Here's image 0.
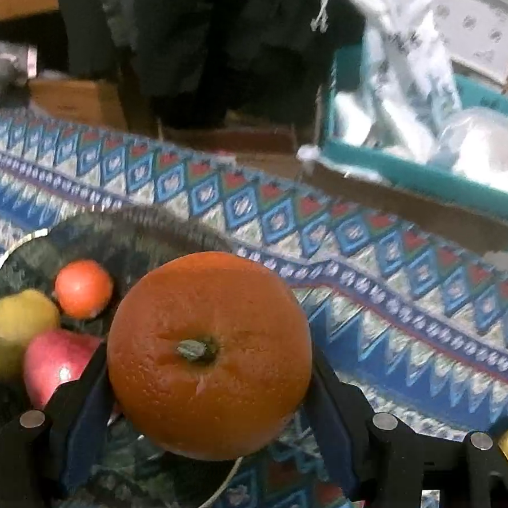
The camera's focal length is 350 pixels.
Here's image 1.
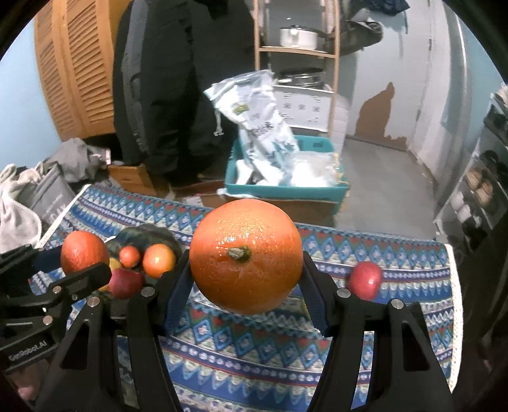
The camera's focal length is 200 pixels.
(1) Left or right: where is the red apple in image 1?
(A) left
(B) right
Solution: B
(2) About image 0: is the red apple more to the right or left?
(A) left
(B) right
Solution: A
